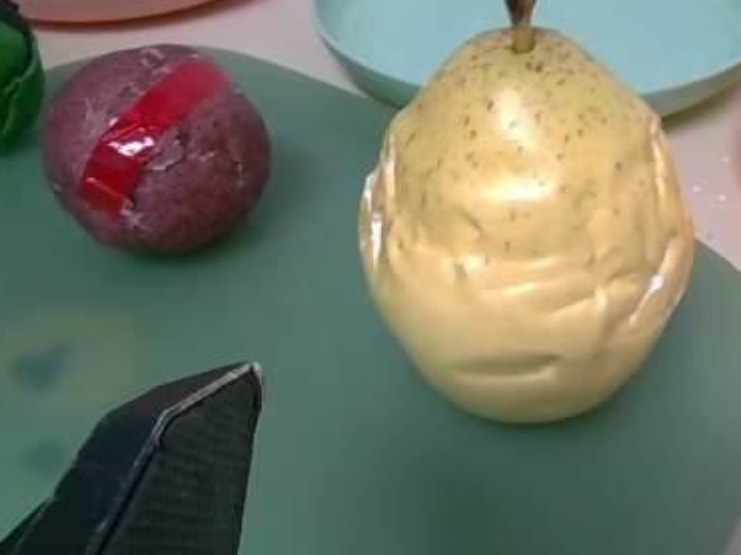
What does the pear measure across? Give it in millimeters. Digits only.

70

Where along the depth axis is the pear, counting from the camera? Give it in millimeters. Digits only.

140

